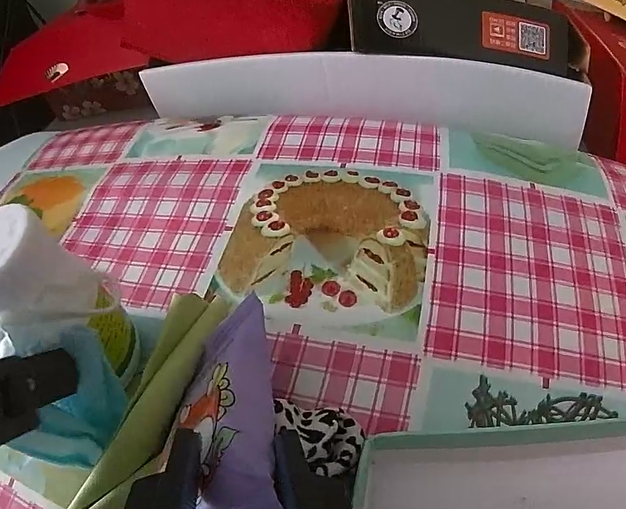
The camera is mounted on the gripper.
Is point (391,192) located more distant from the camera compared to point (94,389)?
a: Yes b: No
a
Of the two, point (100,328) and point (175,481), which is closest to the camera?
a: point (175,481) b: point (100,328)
a
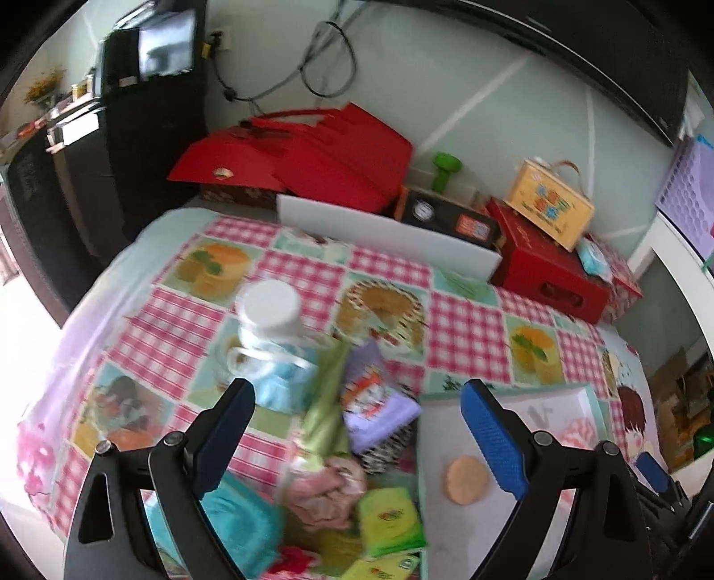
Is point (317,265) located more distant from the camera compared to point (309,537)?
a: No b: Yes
b
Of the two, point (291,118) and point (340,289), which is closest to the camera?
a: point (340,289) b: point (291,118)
a
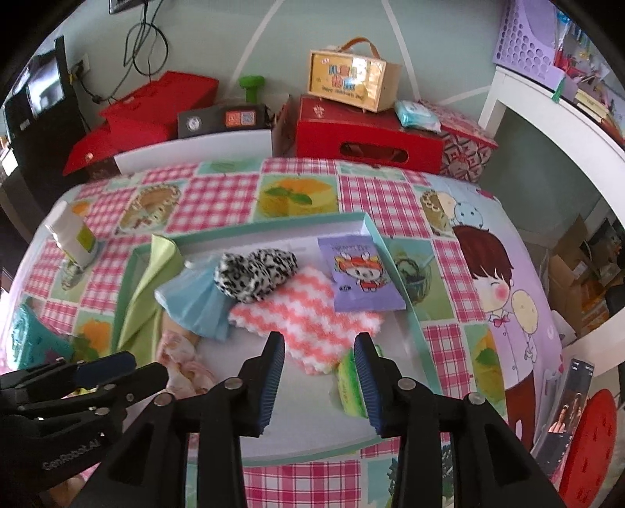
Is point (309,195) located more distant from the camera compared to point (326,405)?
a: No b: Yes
b
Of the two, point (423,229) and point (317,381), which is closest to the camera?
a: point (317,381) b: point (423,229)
a
